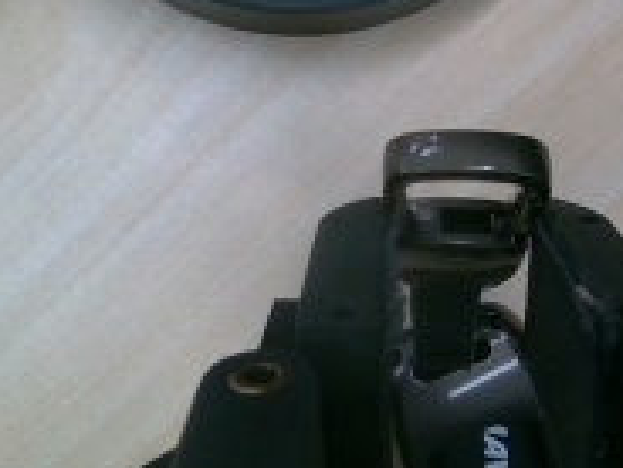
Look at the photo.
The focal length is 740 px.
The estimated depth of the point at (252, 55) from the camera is 191 mm.
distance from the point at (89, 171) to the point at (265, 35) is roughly 57 mm
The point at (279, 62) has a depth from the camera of 191 mm.
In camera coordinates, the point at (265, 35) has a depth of 190 mm.
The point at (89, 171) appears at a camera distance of 193 mm.
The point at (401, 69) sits 190 mm from the camera.
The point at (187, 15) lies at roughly 190 mm from the camera.
